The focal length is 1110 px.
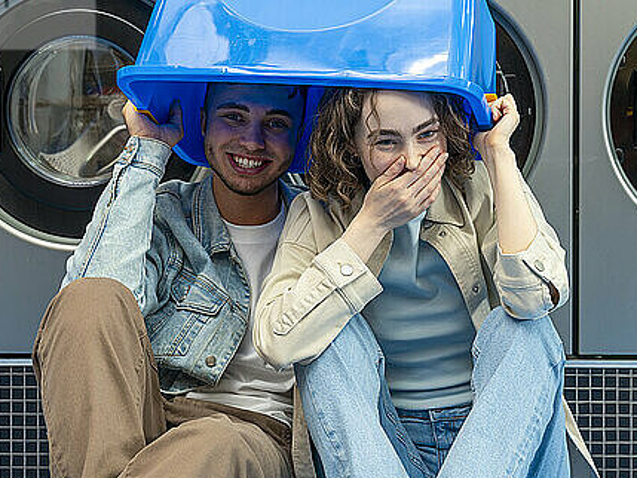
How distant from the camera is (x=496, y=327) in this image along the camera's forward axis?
1.48m

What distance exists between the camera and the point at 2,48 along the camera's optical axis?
7.04ft

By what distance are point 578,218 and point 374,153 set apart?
0.72 metres

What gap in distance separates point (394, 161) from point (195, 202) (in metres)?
0.39

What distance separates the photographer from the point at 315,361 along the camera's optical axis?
144 cm

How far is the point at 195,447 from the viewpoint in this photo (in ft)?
4.26

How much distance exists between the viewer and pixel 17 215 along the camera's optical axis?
216 centimetres

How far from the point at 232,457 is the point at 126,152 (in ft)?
1.88

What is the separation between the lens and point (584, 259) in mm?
2123

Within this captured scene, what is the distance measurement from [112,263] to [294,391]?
0.32 meters

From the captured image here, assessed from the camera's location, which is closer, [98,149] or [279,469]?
[279,469]

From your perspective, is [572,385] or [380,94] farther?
[572,385]

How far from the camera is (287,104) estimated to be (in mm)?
1693

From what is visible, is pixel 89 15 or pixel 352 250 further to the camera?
pixel 89 15

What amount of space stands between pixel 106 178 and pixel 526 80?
0.83m

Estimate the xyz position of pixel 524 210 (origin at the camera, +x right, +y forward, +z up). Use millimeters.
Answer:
(279, 1500, 39)

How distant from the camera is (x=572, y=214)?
6.96ft

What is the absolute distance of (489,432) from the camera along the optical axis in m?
1.39

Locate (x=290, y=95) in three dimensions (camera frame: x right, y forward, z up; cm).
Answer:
(-4, 170, 22)

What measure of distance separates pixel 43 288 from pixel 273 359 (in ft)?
2.83

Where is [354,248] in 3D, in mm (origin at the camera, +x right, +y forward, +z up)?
(48, 1506, -13)
